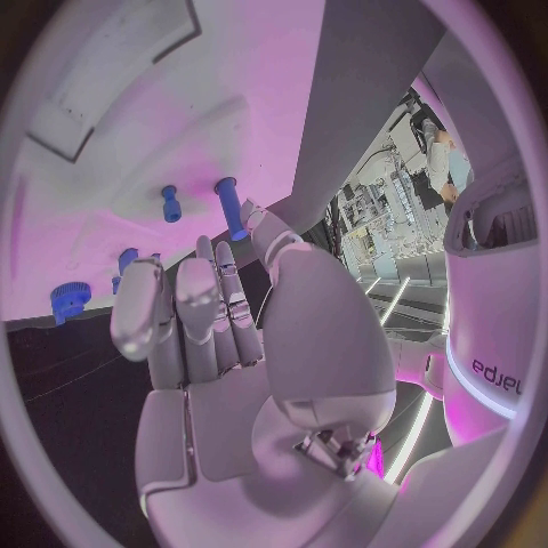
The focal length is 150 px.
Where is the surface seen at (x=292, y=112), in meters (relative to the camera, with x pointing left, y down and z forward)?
(-0.019, -0.101, 0.095)

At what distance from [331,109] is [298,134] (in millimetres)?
38

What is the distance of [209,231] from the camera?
203 mm

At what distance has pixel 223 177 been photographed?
0.406ft

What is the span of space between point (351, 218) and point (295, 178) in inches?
127.35

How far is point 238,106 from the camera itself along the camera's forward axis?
0.073 metres

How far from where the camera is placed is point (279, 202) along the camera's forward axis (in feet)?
0.803

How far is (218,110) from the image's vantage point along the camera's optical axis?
0.069 meters

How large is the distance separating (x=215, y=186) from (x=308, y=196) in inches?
8.39

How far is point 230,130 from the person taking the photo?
86 millimetres

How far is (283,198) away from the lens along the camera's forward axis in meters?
0.236

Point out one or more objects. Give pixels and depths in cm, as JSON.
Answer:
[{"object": "blue peg", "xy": [228, 208], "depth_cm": 12.1}]

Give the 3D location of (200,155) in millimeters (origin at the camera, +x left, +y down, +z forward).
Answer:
(48, -66, 90)

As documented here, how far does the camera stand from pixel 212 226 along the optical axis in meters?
0.198

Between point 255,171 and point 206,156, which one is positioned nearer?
point 206,156

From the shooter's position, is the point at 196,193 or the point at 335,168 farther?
the point at 335,168

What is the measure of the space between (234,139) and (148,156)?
0.060 metres

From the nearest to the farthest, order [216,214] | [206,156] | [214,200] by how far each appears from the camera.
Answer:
[206,156] → [214,200] → [216,214]
